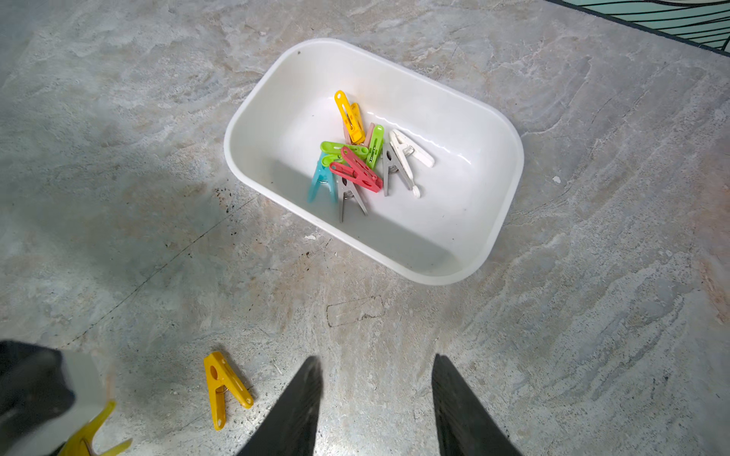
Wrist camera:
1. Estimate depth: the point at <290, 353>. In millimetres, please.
235 millimetres
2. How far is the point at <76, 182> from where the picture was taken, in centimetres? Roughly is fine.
28 centimetres
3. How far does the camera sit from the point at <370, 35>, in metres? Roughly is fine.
0.35 metres
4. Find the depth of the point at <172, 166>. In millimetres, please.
286 millimetres
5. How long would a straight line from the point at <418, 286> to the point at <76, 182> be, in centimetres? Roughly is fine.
38 centimetres
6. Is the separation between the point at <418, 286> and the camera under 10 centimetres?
no
